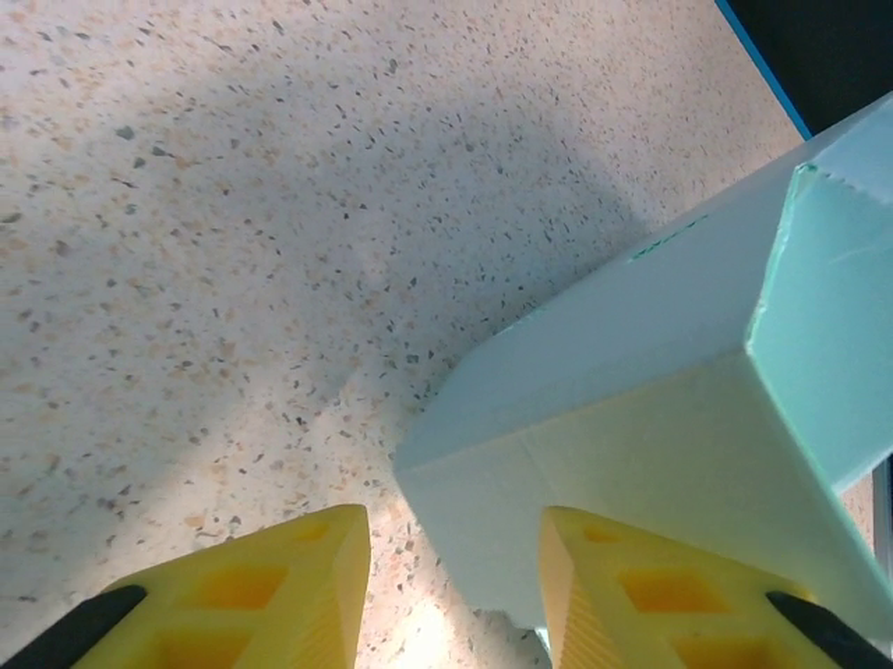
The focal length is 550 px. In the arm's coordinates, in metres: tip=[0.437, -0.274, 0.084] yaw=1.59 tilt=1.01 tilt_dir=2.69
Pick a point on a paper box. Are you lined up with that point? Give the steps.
Paper box: at (692, 397)
Where the gripper would land, going straight down: (303, 539)
Error right in the picture ~ 0.011 m
Error up in the picture ~ 0.017 m
Picture right, in the arm's axes = (cos(yaw), sin(yaw)) = (cos(1.59), sin(1.59)) = (-0.019, 1.000)
Picture up, in the arm's axes = (-sin(yaw), cos(yaw)) = (-1.000, -0.019)
Move = error right * picture right + error up * picture up = 0.011 * (-0.019, 1.000) + 0.017 * (-1.000, -0.019) = (-0.017, 0.011) m
Goal = tip + move = (0.437, -0.274) + (-0.017, 0.011) = (0.420, -0.263) m
Length of the move = sqrt((-0.017)**2 + 0.011**2) = 0.02025 m
Lined up (within 0.02 m)? 0.02025 >= 0.02, so no
